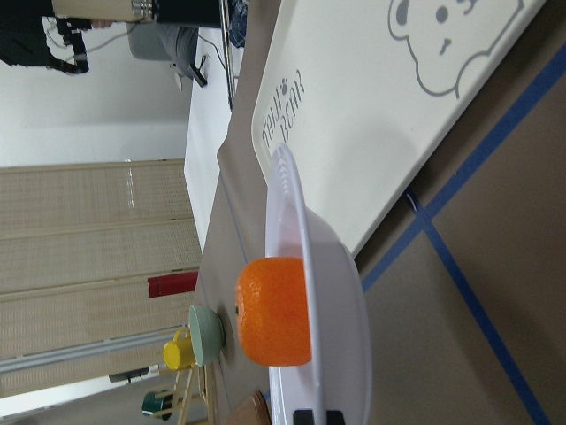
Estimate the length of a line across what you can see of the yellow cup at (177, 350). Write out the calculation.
True span ≈ 8.2 cm
Endpoints: (174, 335), (181, 369)
Apparent span = √((181 - 174)² + (369 - 335)²) = 35 px
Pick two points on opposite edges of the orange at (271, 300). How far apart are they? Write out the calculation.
True span ≈ 4.9 cm
Endpoints: (268, 257), (276, 365)
Apparent span = √((276 - 268)² + (365 - 257)²) = 108 px
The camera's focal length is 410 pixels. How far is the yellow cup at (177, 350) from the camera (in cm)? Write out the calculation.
Depth = focal length × true span / apparent span = 410 × 8.2 / 35 = 96.1 cm
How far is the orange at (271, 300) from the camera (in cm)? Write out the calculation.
Depth = focal length × true span / apparent span = 410 × 4.9 / 108 = 18.6 cm
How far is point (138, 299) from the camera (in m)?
1.95
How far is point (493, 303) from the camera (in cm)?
24.0
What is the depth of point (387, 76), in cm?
30.4
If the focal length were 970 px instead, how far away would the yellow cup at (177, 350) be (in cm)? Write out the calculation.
Depth = focal length × true span / apparent span = 970 × 8.2 / 35 = 227.3 cm
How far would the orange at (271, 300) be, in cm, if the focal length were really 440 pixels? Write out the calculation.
Depth = focal length × true span / apparent span = 440 × 4.9 / 108 = 20.0 cm
